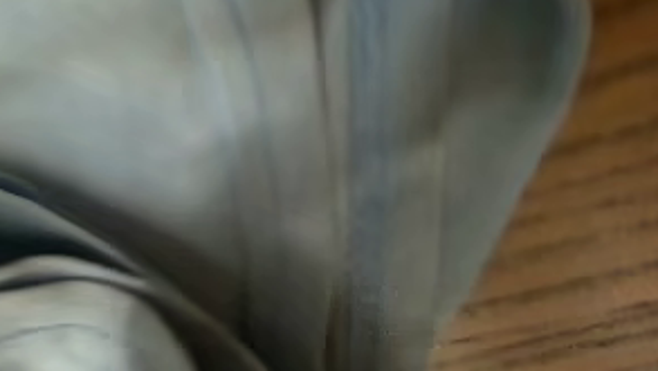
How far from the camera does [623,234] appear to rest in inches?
4.87

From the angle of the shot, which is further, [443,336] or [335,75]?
[443,336]

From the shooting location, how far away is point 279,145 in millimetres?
118

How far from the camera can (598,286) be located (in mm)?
128

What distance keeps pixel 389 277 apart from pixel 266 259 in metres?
0.021

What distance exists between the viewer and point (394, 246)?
0.413ft

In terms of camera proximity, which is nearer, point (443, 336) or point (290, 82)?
point (290, 82)

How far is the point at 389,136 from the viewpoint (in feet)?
0.385

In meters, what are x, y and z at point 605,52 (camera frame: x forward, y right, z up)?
(0.112, 0.038, 0.019)

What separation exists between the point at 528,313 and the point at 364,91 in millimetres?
48

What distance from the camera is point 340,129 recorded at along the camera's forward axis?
4.60 inches

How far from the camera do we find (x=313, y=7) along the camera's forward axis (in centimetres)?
10.9

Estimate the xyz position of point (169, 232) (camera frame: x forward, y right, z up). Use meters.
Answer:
(0.126, -0.028, -0.008)

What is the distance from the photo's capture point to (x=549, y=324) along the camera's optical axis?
13.2 centimetres

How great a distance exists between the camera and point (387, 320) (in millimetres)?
132

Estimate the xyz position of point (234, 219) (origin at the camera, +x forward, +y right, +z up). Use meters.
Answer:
(0.125, -0.016, -0.006)

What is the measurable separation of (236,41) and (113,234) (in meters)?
0.042
